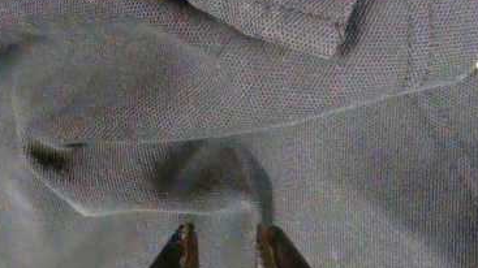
gripper pushed 0.8 in where it points... still short of the dark fabric at (x=153, y=43)? Return a boolean.
Answer:
True
Is the dark fabric at (x=153, y=43) leftward or rightward of the gripper?
Answer:
left
Please tell me if, in the camera image, the end effector must shift up or down to be aimed at the dark fabric at (x=153, y=43).
Answer:
up
